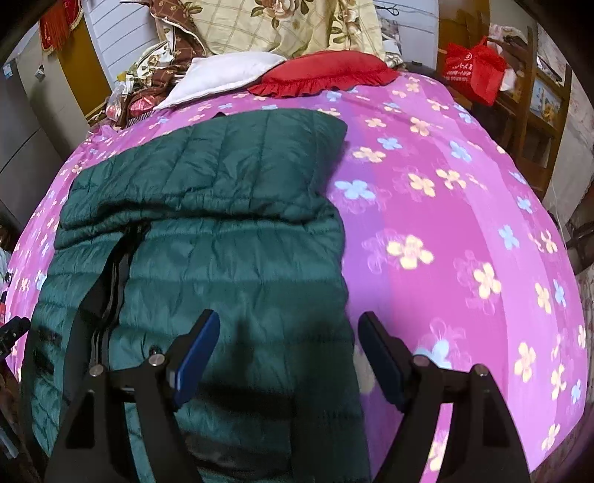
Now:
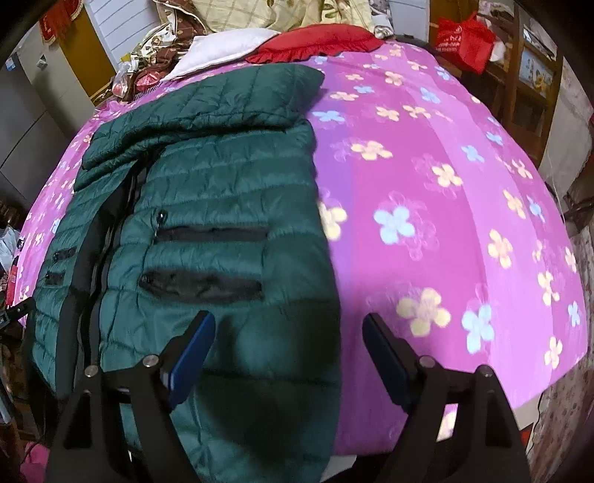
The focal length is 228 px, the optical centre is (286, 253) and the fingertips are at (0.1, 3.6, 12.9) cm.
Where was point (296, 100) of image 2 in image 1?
[320, 176]
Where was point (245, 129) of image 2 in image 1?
[253, 218]
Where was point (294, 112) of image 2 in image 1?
[319, 196]
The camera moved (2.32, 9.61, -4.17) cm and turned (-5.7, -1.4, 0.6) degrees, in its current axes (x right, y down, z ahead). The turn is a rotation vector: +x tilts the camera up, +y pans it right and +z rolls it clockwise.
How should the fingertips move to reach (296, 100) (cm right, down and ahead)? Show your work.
Same point in image 1: (320, 176)
Lens distortion: too large to triangulate
Depth by eye ≈ 23.8 cm
Right of the camera ≈ 1.2 cm
Down from the camera ≈ -19.2 cm
Offset = (right, down, depth) − fingertips = (1.2, -19.2, 23.8) − (0.1, 3.6, 12.9) = (1.1, -22.8, 10.9) cm
Between the fingers? no
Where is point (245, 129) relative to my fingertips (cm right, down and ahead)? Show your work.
Same point in image 1: (253, 218)
Lens distortion: too large to triangulate
Depth by eye ≈ 23.9 cm
Right of the camera ≈ -4.8 cm
Down from the camera ≈ -14.8 cm
Offset = (right, down, depth) − fingertips = (-4.8, -14.8, 23.9) − (0.1, 3.6, 12.9) = (-4.9, -18.4, 11.0) cm
Between the fingers? no
